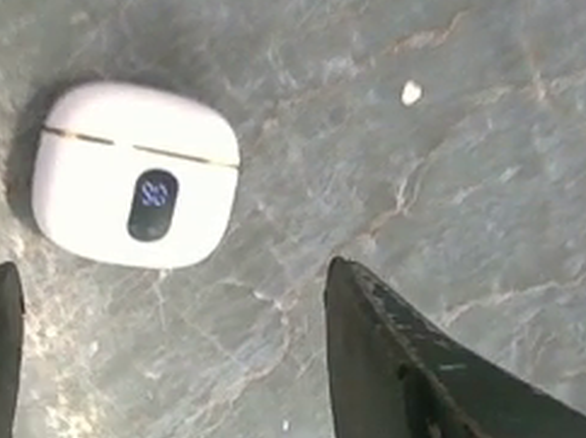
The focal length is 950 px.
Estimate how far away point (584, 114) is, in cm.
33.5
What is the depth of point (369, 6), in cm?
28.8
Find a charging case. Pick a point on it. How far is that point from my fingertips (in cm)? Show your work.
Where the fingertips would meet: at (175, 290), depth ~ 14.9 cm
Charging case: at (136, 160), depth ~ 23.2 cm
Forward = object depth - fingertip depth = 23.2 - 14.9 = 8.3 cm
Right of the fingertips ~ -1.0 cm
Down from the fingertips ~ -2.1 cm
Straight-line distance = sqrt(forward**2 + right**2 + down**2) = sqrt(8.3**2 + (-1.0)**2 + (-2.1)**2) = 8.6 cm
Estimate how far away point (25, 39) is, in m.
0.24
